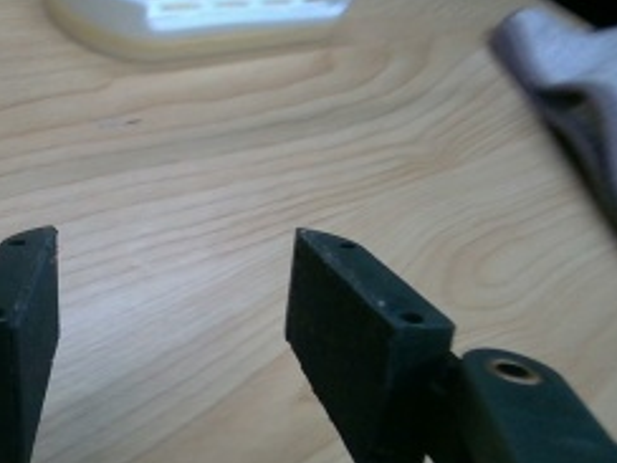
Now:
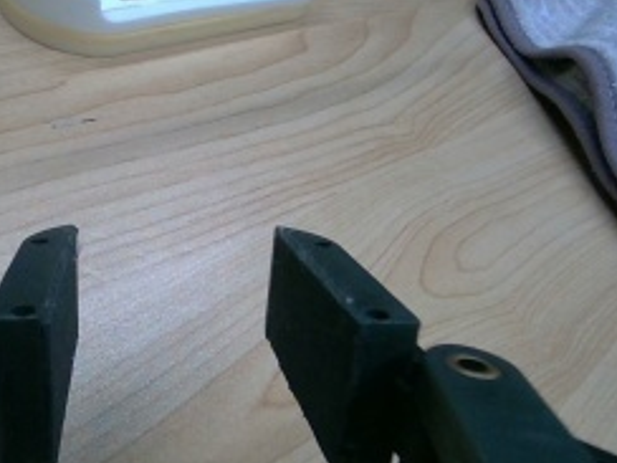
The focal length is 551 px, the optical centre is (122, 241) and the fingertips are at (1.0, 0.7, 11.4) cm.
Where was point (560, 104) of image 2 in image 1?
[570, 136]
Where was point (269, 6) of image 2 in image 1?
[299, 25]
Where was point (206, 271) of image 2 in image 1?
[246, 271]
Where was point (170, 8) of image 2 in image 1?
[210, 21]
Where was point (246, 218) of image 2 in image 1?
[282, 224]
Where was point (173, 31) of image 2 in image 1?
[211, 43]
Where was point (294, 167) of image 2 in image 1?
[325, 179]
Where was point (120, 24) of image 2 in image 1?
[162, 32]
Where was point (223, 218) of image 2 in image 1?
[261, 222]
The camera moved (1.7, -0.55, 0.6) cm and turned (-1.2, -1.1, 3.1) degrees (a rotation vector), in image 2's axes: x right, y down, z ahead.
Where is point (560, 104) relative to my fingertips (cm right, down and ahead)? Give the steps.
In image 1: (570, 136)
Lens distortion: small, but the parallax is too slight for a reliable depth
Estimated depth ~ 26.4 cm
Right of the camera ~ 21.2 cm
Down from the camera ~ -6.6 cm
Offset = (right, down, depth) - fingertips = (21.2, -6.6, 26.4) - (1.0, 0.7, 11.4) = (20.2, -7.3, 15.0) cm
Between the fingers? no
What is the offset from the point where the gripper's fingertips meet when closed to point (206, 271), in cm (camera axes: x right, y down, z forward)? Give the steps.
In image 1: (246, 271)
Lens distortion: small
Corrected for the turn = (246, 271) rotated by (1.2, 1.1, -3.1) degrees = (258, 252)
Parallax in x = 258 - 206 = 52 px
Pixels from centre = 258 - 122 = 136 px
Depth = (focal length * move right - pixels from centre * move ahead) / parallax = (551 * 1.7 - 136 * 0.6) / 52 = (936.7 - 81.6) / 52 = 855.1 / 52 = 16.4 cm
Right of the camera = (x - centre x) * depth / focal length = (206 - 122) * 16.4 / 551 = 2.5 cm
Down from the camera = (y - centre y) * depth / focal length = (271 - 241) * 16.4 / 551 = 0.9 cm
Offset = (right, down, depth) - fingertips = (2.5, 0.9, 16.4) - (1.0, 0.7, 11.4) = (1.5, 0.2, 5.0) cm
Between the fingers? no
